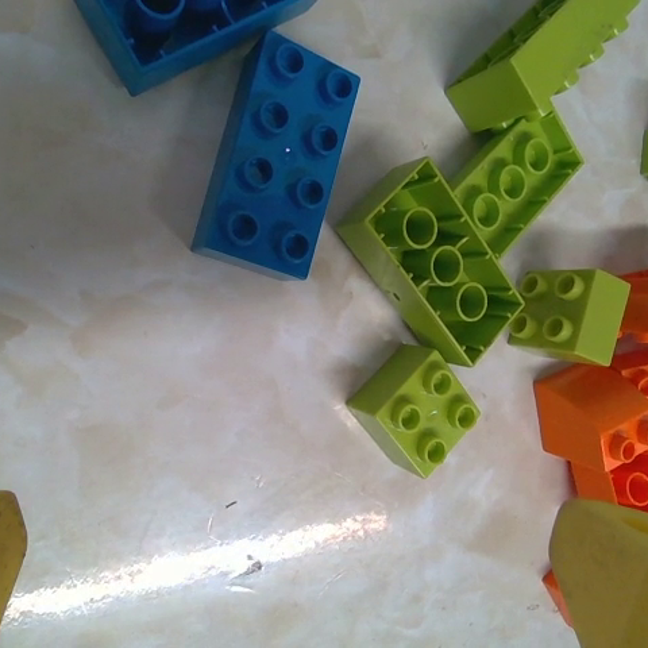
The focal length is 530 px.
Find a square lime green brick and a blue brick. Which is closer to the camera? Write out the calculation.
Square lime green brick: pixel (570, 317), depth ≈ 18.9 cm
Blue brick: pixel (280, 155), depth ≈ 15.0 cm
Comparison: 15.0 < 18.9
Closer to the camera: blue brick
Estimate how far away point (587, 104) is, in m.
0.221
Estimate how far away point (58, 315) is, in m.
0.148
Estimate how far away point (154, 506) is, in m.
0.163
